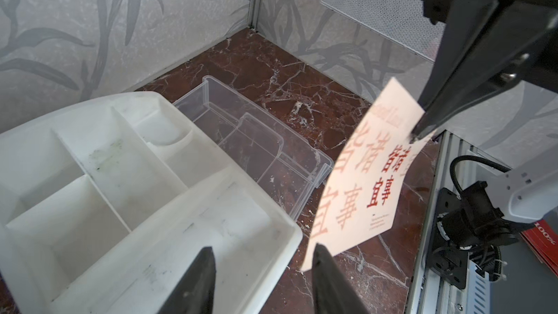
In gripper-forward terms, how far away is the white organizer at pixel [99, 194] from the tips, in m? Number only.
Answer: 0.100
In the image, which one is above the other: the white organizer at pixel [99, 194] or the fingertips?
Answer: the white organizer at pixel [99, 194]
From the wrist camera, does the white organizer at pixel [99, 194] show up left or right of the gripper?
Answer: left
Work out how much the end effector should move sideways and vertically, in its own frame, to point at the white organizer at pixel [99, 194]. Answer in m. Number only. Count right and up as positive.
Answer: [-0.149, -0.061]
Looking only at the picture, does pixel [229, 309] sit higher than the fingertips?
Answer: no
